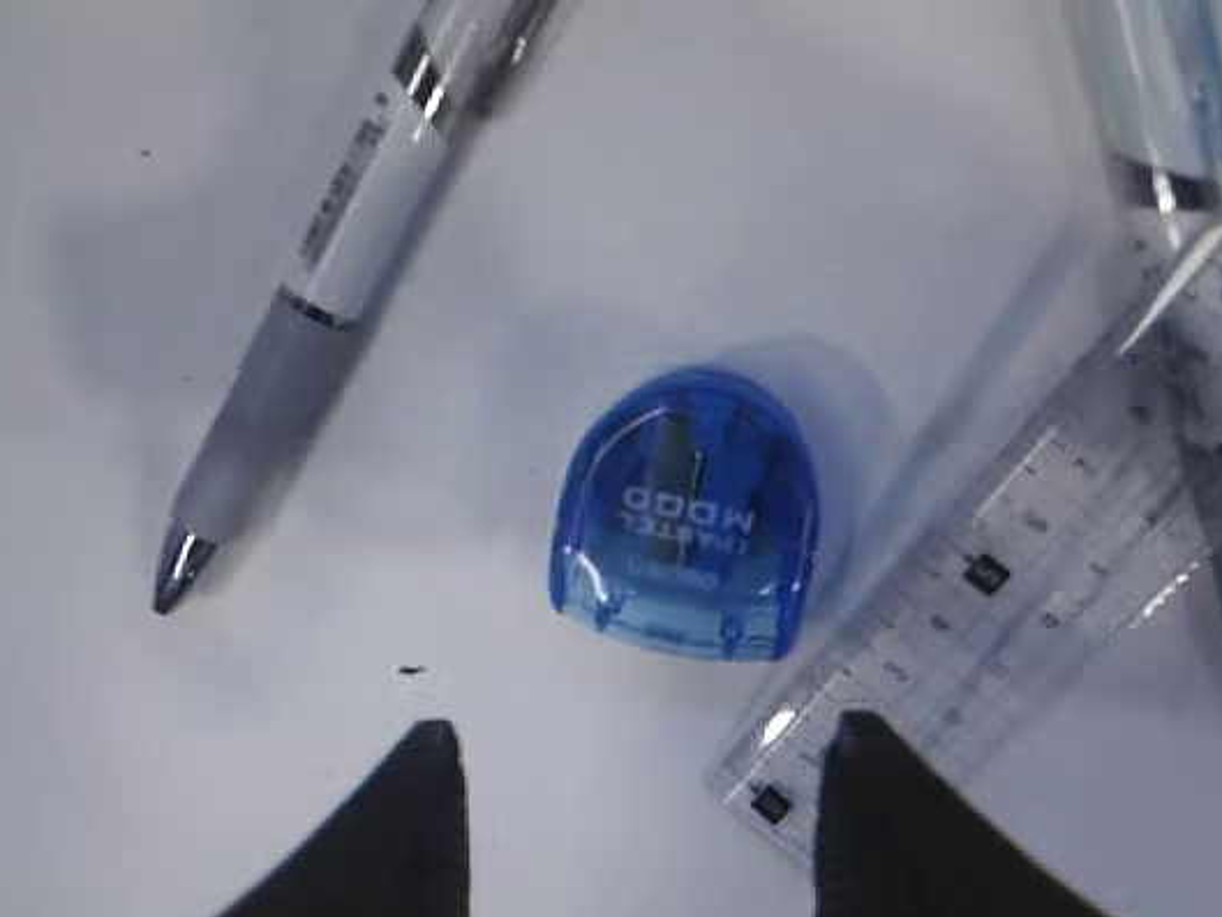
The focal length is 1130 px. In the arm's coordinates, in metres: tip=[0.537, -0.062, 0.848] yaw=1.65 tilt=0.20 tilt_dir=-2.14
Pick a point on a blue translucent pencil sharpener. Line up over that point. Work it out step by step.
Blue translucent pencil sharpener: at (689, 509)
Where the gripper would land: (670, 614)
Offset right in the picture ≈ 0.002 m
Offset up in the picture ≈ 0.015 m
Picture right, in the arm's axes = (cos(yaw), sin(yaw)) = (cos(1.65), sin(1.65)) = (-0.079, 0.997)
Picture up, in the arm's axes = (-sin(yaw), cos(yaw)) = (-0.997, -0.079)
Move = offset right × picture right + offset up × picture up = 0.002 × (-0.079, 0.997) + 0.015 × (-0.997, -0.079) = (-0.015, 0.001) m
New position = tip + move = (0.537, -0.062) + (-0.015, 0.001) = (0.522, -0.061) m
Distance to move = √((-0.015)² + 0.001²) = 0.015 m
Lined up before the move (within 0.02 m)? 0.015 < 0.02, so yes
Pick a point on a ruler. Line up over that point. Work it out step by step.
Ruler: at (1073, 537)
Where the gripper would land: (670, 614)
Offset right in the picture ≈ 0.056 m
Offset up in the picture ≈ 0.009 m
Picture right, in the arm's axes = (cos(yaw), sin(yaw)) = (cos(1.65), sin(1.65)) = (-0.079, 0.997)
Picture up, in the arm's axes = (-sin(yaw), cos(yaw)) = (-0.997, -0.079)
Move = offset right × picture right + offset up × picture up = 0.056 × (-0.079, 0.997) + 0.009 × (-0.997, -0.079) = (-0.013, 0.055) m
New position = tip + move = (0.537, -0.062) + (-0.013, 0.055) = (0.524, -0.007) m
Distance to move = √((-0.013)² + 0.055²) = 0.057 m
Lined up before the move (within 0.02 m)? 0.057 ≥ 0.02, so no
